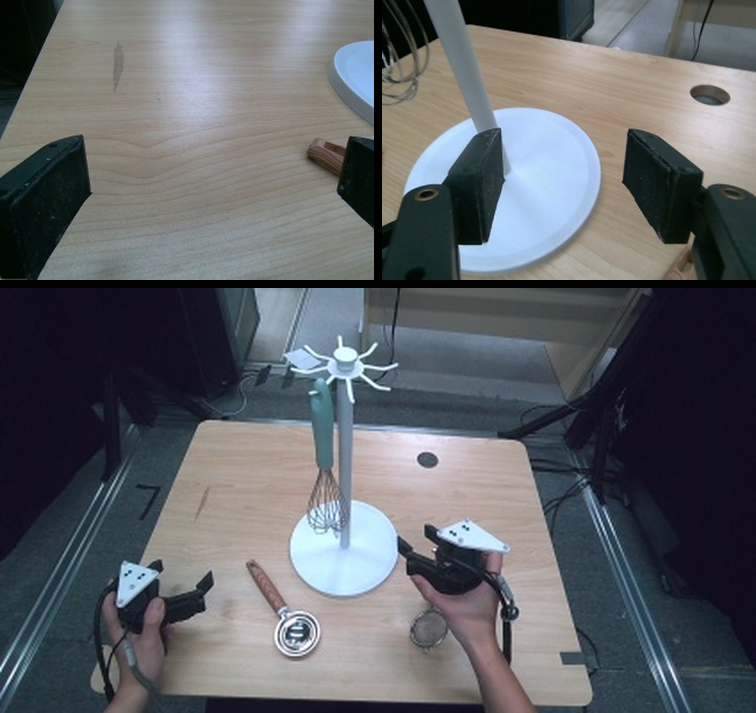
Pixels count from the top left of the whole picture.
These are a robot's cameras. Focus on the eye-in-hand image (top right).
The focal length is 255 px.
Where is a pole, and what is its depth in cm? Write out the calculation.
Position in the image: (460, 57)
Opposite edges: (451, 67), (475, 58)
Apparent size = √((475 − 451)² + (67 − 58)²) = 26 px
True size ≈ 1.8 cm
Distance from the camera = focal length × true size / apparent size = 255 × 1.8 / 26 = 17.7 cm
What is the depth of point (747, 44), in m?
1.718
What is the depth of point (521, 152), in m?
0.291
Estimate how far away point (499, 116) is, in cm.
34.0
